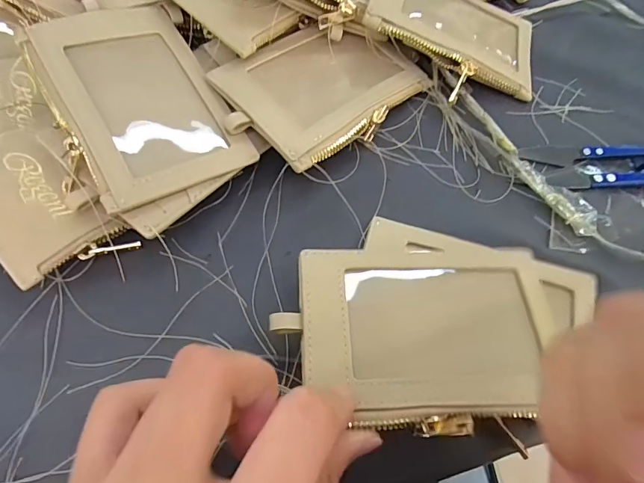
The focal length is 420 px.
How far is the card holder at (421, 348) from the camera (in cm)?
17.4
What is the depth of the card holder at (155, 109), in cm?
20.5
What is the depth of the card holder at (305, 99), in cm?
23.1
